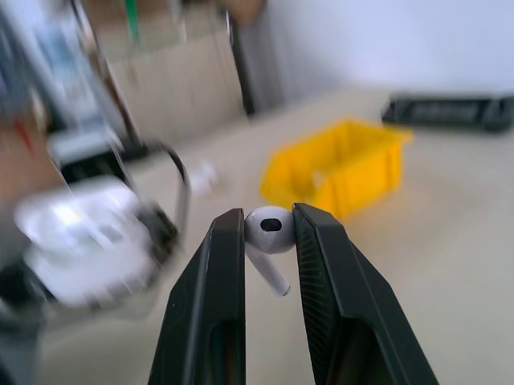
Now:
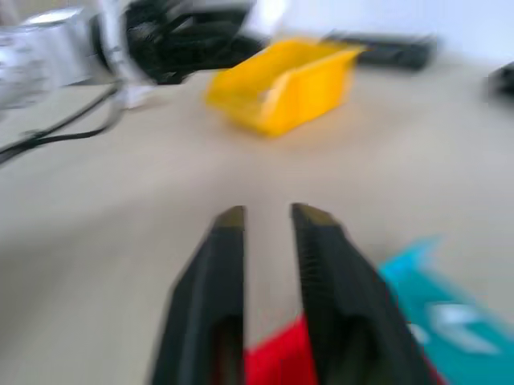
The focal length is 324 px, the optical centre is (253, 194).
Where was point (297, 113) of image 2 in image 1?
[349, 205]
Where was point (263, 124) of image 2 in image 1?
hidden
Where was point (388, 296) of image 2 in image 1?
on the gripper
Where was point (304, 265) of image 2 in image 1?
on the gripper
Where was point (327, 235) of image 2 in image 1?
on the gripper
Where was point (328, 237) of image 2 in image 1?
on the gripper
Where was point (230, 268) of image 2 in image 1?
on the gripper
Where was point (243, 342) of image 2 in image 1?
on the gripper
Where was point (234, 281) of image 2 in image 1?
on the gripper
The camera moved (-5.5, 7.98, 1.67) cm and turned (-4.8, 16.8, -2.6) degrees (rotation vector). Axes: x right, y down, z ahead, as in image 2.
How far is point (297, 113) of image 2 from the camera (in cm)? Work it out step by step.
Match in image 1: (349, 205)
Lens distortion: small
Without the rotation = (349, 205) rotated by (4.8, -16.8, 2.6) degrees = (251, 180)
Parallax in y = 180 - 113 = 67 px
Pixels from centre = 180 - 194 = -14 px
Depth = (focal length × move down - pixels from centre × move ahead) / parallax = (324 × 7.98 - (-14) × 1.67) / 67 = (2585.52 - (-23.38)) / 67 = 2608.9 / 67 = 38.9 cm
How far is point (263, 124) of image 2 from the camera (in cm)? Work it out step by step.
Match in image 1: hidden, so can't triangulate
Depth ≈ 36.8 cm
